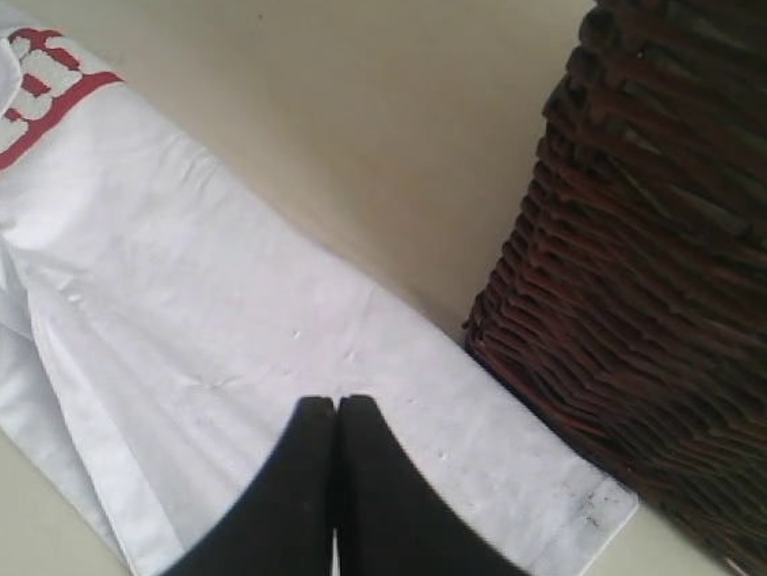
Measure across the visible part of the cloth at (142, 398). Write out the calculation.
Real size ≈ 19.5 cm
Endpoints: (66, 495), (283, 221)
Apparent size = √((283 − 66)² + (495 − 221)²) = 350 px
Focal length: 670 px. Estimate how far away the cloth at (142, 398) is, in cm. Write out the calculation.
Distance from the camera = focal length × real size ÷ apparent size = 670 × 19.5 ÷ 350 = 37.3 cm
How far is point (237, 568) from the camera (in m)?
0.067
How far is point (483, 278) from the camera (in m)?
0.408
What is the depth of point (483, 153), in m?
0.451
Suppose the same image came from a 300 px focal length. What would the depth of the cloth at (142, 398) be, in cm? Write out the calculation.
Distance from the camera = focal length × real size ÷ apparent size = 300 × 19.5 ÷ 350 = 16.7 cm
